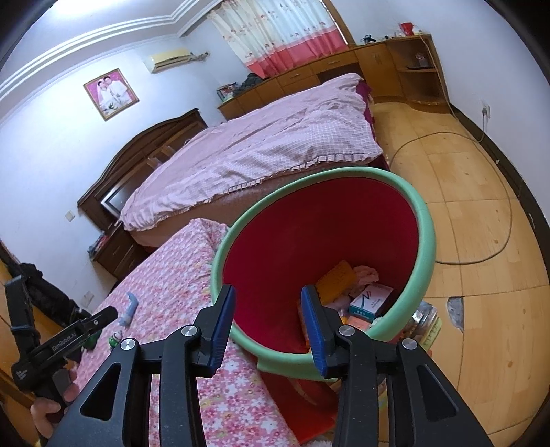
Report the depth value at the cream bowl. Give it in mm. I can't tell, because I don't see any cream bowl.
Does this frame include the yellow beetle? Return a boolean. false
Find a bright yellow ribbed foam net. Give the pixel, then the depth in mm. I can't answer that: there isn't a bright yellow ribbed foam net in the photo.
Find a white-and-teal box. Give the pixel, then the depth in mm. [371, 300], 321 millimetres
